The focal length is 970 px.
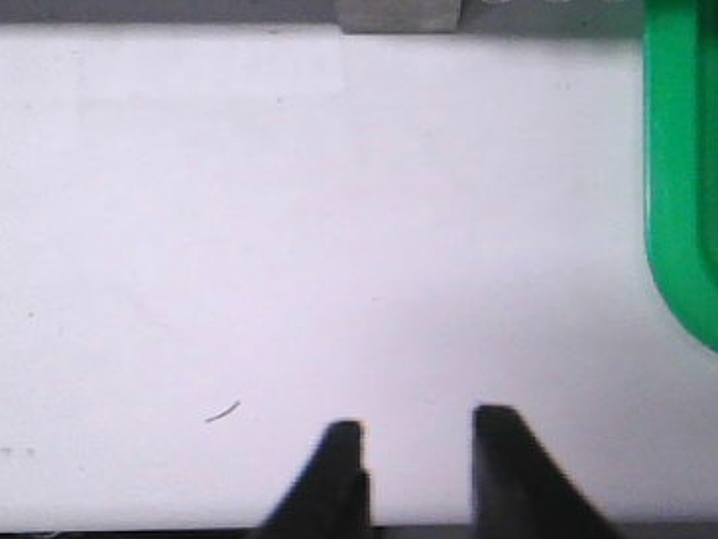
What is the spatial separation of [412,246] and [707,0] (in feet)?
0.364

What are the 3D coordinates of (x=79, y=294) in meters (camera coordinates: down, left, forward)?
(0.007, 0.079, 0.281)

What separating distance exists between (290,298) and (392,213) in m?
0.038

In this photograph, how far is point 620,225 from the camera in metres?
0.274

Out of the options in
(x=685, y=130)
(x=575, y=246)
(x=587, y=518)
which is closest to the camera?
(x=587, y=518)

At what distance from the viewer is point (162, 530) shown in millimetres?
281

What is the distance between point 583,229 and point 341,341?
3.00 inches

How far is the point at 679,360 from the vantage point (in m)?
0.272

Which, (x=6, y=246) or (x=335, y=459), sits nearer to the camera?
(x=335, y=459)

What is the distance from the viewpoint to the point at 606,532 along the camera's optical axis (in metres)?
0.085

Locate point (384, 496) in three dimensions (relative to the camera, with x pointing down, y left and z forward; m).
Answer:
(0.063, -0.007, 0.275)

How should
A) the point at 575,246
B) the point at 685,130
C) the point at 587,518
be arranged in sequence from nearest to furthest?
the point at 587,518 < the point at 685,130 < the point at 575,246

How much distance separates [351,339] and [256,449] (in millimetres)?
40

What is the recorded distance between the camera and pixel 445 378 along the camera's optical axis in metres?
0.275

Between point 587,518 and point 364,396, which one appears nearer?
point 587,518

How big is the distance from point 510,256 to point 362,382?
2.17 inches

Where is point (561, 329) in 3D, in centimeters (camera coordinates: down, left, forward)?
(1.7, -5.8, 27.4)

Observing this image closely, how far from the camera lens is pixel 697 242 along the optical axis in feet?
0.813

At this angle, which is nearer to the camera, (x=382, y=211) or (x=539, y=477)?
(x=539, y=477)

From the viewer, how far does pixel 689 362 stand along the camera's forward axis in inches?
10.69

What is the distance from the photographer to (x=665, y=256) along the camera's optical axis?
250 millimetres

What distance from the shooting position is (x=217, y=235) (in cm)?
27.9

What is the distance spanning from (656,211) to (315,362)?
0.103 metres
